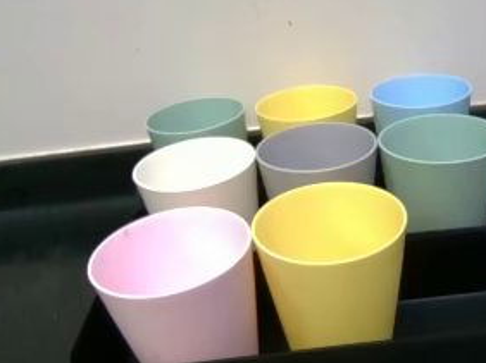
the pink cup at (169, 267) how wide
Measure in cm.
About 6 cm across.
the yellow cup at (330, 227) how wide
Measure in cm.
About 6 cm across.
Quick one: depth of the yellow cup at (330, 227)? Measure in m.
It's roughly 0.29 m from the lens.
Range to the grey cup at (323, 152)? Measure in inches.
14 in, roughly.
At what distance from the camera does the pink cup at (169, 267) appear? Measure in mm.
Looks like 283 mm.
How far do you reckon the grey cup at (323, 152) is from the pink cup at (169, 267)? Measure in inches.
That's roughly 5 in.
